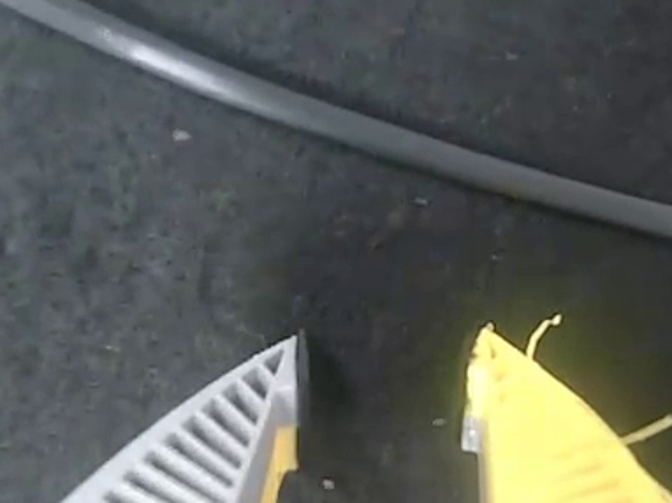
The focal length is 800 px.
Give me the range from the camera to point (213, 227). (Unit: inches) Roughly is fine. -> Estimated at 5 inches.
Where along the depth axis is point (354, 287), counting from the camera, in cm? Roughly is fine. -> 12 centimetres, roughly.
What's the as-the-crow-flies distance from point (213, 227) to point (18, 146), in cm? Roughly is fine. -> The distance is about 3 centimetres.
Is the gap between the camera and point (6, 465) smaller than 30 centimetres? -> Yes
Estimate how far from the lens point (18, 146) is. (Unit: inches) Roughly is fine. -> About 5 inches.
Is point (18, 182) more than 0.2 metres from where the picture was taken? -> No
